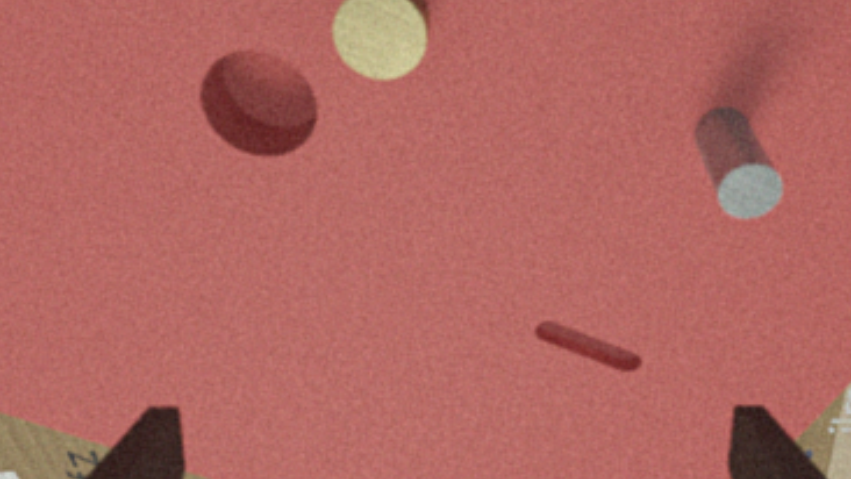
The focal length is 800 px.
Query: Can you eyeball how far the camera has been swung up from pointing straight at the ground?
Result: 35°
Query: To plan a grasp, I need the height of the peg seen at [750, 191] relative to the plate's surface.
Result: 0.019 m
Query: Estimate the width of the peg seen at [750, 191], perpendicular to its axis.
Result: 0.009 m
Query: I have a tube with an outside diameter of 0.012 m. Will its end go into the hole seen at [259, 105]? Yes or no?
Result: yes
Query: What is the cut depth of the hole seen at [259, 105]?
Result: 0.012 m
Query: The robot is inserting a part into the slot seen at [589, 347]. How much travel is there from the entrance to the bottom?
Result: 0.004 m
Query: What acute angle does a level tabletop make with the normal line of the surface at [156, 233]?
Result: 90°
